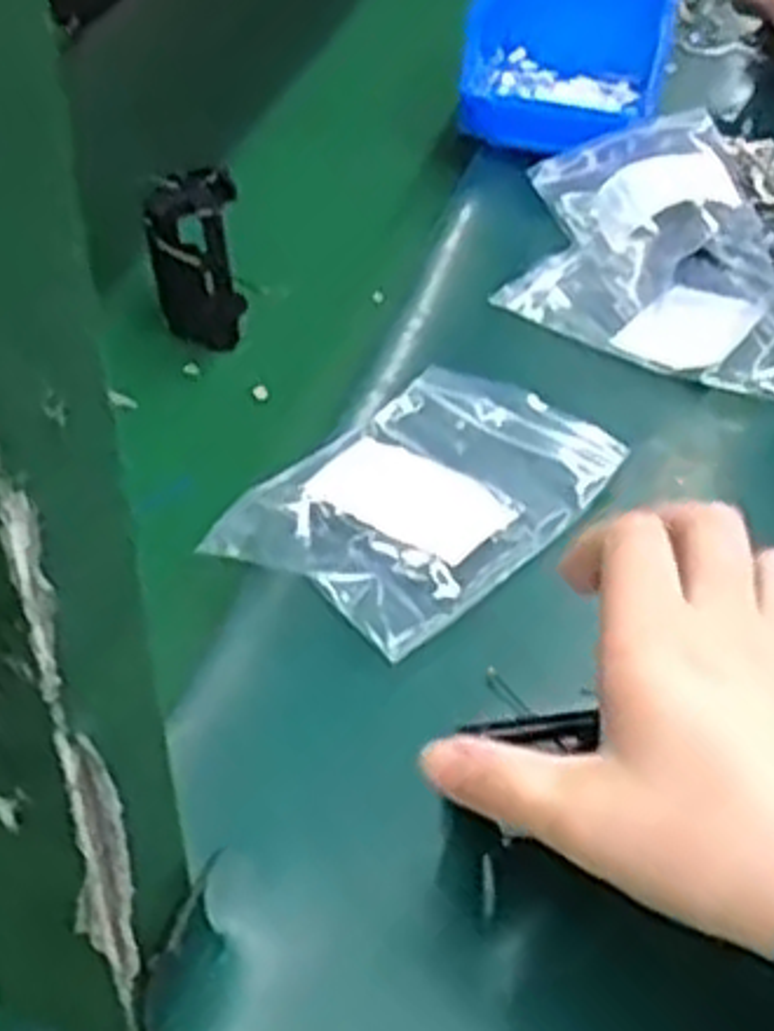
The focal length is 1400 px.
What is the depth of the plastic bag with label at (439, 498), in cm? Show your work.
Endpoints: (199, 552), (626, 449)
Real span ~ 16.7 cm
Span in the image = sqrt((626 - 199)**2 + (552 - 449)**2) = 439 px
Depth = focal length * real span / span in the image = 1400 * 16.7 / 439 = 53.3 cm
